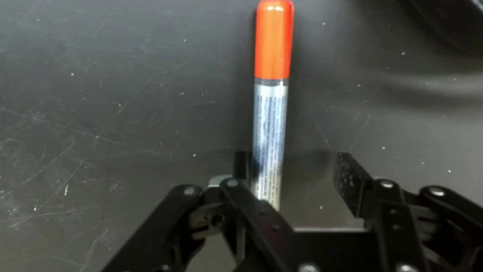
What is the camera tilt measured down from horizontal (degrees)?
67°
